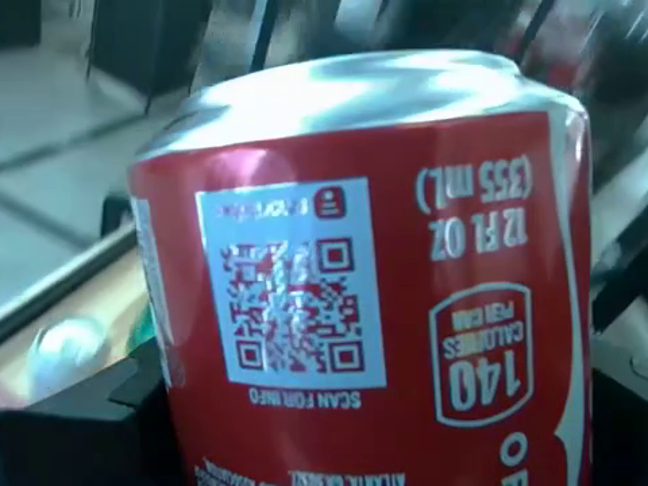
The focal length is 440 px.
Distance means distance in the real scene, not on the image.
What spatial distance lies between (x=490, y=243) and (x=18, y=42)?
381.1 cm

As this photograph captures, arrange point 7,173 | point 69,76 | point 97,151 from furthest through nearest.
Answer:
point 69,76
point 97,151
point 7,173

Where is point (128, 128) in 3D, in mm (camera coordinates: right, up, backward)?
(-1189, 697, -2691)

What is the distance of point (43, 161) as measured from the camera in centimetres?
216.5

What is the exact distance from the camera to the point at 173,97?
317.8cm

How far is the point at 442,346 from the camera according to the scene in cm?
5.0

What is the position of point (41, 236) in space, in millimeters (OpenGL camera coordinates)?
(-1146, 25, -1787)

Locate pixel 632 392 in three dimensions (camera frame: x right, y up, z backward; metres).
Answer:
(0.044, -0.021, -0.061)

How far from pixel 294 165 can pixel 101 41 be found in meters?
3.52

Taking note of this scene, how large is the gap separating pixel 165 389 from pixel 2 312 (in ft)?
1.88

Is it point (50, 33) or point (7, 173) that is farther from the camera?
point (50, 33)

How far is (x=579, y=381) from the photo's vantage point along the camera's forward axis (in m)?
0.06

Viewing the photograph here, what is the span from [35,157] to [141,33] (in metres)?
1.13

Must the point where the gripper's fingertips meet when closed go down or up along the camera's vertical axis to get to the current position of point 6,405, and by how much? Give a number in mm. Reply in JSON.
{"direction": "down", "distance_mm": 128}

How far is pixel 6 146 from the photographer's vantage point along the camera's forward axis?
2.16m

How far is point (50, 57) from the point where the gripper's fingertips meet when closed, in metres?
3.75

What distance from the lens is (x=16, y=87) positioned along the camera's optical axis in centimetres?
261.3

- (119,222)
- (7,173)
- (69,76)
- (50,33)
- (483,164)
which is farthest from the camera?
(50,33)

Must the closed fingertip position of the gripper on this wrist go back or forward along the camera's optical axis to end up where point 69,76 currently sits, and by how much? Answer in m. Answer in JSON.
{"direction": "forward", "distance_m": 2.849}

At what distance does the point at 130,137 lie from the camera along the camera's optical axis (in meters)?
2.63

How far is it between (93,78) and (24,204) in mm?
1531

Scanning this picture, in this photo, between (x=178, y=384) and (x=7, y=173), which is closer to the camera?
(x=178, y=384)

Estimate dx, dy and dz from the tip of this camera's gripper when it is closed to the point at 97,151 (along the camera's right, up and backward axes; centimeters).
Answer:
(-123.4, 51.3, -227.6)

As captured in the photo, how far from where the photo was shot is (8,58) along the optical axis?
9.365 feet

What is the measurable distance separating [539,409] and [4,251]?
6.660ft

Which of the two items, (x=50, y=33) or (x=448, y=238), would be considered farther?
(x=50, y=33)

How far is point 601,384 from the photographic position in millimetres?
65
